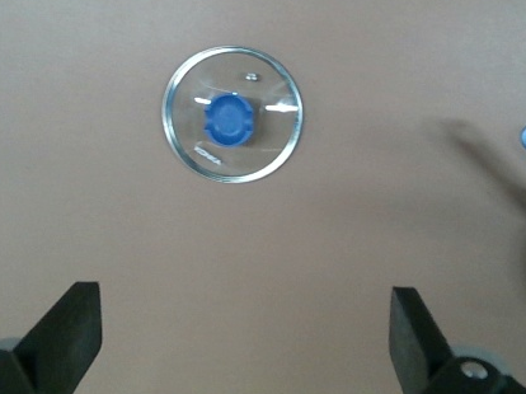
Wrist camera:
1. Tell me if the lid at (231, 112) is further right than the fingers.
No
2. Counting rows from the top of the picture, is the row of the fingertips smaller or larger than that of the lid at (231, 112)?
Larger
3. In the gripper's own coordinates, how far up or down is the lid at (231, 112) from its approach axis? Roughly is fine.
Up: 0.05 metres
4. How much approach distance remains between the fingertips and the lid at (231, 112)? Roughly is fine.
0.41 metres
